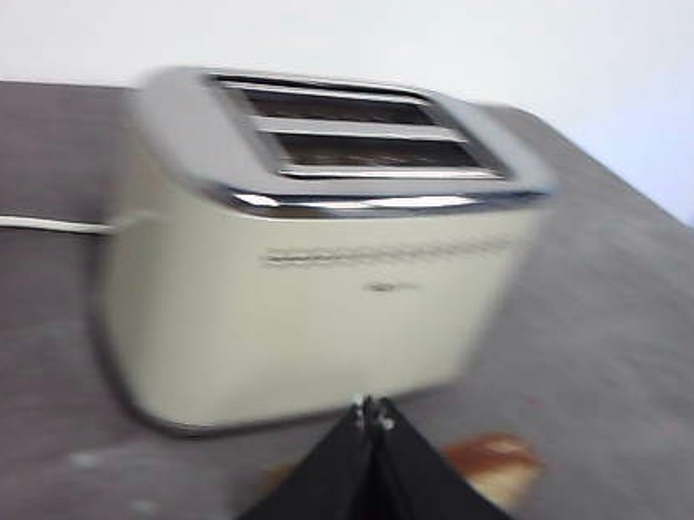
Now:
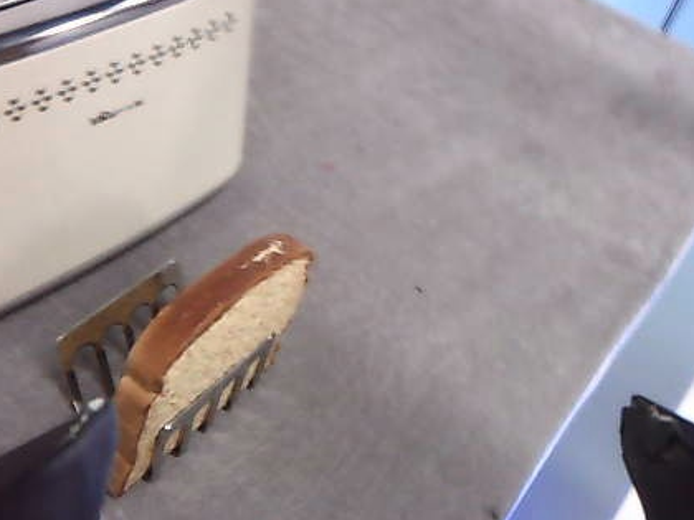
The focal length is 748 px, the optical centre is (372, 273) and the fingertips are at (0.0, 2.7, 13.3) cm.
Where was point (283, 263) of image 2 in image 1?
[517, 466]
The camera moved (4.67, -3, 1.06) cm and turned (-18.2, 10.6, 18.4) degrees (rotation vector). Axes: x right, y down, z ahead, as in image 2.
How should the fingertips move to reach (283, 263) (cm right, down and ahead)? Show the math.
Same point in image 1: (517, 466)
Lens distortion: small
With the camera's turn undone = (517, 466) rotated by (18.2, -10.6, -18.4) degrees = (390, 195)
Parallax in x = 390 − 283 = 107 px
Pixels from centre = 390 − 372 = 18 px
Depth = (focal length × move right − pixels from centre × move ahead) / parallax = (748 × 4.67 − 18 × 1.06) / 107 = (3493.16 − 19.08) / 107 = 3474.08 / 107 = 32.5 cm
Right of the camera = (x − centre x) × depth / focal length = (283 − 372) × 32.5 / 748 = -3.9 cm
Down from the camera = (y − centre y) × depth / focal length = (263 − 273) × 32.5 / 748 = -0.4 cm
From the fingertips = (right, down, depth) − fingertips = (-3.9, -0.4, 32.5) − (0.0, 2.7, 13.3) = (-3.9, -3.1, 19.2) cm
Between the fingers? no
